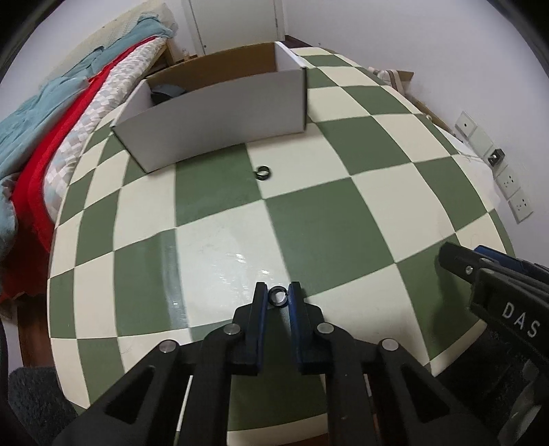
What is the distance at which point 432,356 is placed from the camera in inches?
3.92

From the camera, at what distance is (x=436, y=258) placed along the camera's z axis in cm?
13.0

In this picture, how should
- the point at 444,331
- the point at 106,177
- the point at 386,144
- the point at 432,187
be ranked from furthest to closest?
the point at 106,177 > the point at 386,144 > the point at 432,187 > the point at 444,331

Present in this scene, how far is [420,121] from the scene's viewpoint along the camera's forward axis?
20.0cm

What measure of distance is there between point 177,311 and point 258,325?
0.083 metres

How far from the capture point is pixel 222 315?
12.8cm

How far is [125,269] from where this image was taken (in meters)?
0.147

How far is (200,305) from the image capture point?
132mm

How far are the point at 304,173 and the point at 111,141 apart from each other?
0.319 m

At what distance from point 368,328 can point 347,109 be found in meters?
0.230

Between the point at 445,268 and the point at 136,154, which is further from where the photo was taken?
the point at 136,154

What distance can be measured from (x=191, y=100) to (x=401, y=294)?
0.216 m

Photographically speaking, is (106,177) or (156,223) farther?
(106,177)

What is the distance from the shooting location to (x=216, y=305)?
5.17 inches

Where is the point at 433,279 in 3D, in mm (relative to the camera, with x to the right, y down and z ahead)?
(119, 35, 124)

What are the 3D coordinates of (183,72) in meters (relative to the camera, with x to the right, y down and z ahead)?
(-0.117, -0.203, 0.189)

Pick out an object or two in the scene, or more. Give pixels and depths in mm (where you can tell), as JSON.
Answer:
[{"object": "checkered bench", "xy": [308, 219], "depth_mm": 152}, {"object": "white box", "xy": [213, 116], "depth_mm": 156}, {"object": "small black ring", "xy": [278, 296]}]

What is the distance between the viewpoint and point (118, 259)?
0.151 m
